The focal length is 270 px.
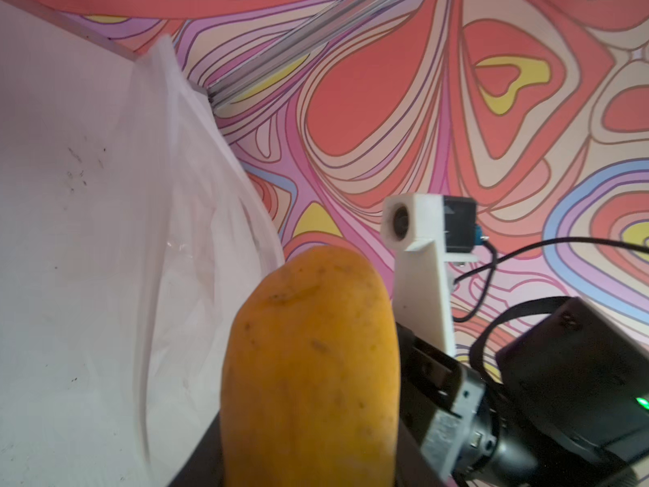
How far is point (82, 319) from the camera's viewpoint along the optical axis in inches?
10.00

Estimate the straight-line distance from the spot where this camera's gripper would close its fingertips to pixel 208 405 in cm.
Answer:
35.4

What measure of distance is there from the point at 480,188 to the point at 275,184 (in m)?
0.410

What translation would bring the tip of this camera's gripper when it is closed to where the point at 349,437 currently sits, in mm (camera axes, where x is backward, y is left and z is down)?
(36, -13, -11)

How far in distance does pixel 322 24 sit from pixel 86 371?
62.4cm

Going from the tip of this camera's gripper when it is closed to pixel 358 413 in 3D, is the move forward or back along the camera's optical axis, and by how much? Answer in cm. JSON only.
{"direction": "back", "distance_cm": 3.4}

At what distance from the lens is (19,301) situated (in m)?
0.215

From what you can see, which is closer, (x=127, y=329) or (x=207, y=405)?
(x=127, y=329)

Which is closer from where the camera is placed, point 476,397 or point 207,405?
point 476,397

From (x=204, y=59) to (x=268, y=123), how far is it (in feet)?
0.541

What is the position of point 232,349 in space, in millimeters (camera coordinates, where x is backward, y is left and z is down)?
(-69, 24, 26)

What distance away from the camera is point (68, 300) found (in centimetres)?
24.8

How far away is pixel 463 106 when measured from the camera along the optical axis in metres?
0.499

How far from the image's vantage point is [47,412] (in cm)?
21.7

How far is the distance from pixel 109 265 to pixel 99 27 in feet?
1.084

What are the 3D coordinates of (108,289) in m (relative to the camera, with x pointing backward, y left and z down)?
(-0.285, 0.241, 0.047)

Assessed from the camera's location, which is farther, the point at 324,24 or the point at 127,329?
the point at 324,24

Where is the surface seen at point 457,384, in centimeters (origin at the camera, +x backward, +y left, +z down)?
(-12.8, -5.9, 5.9)

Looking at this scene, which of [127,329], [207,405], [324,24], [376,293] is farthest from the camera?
[324,24]

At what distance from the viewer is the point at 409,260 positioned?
0.573 ft

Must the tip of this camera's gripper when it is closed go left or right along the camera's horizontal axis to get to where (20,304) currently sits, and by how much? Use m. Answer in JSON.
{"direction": "left", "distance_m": 0.254}

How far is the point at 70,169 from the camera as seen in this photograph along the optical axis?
0.277 metres

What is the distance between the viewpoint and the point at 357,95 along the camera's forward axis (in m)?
0.543

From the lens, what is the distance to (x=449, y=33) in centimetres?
49.1

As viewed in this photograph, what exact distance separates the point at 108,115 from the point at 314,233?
0.402 m

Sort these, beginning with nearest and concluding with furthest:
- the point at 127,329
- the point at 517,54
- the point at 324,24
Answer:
1. the point at 127,329
2. the point at 517,54
3. the point at 324,24

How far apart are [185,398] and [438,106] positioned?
0.594 meters
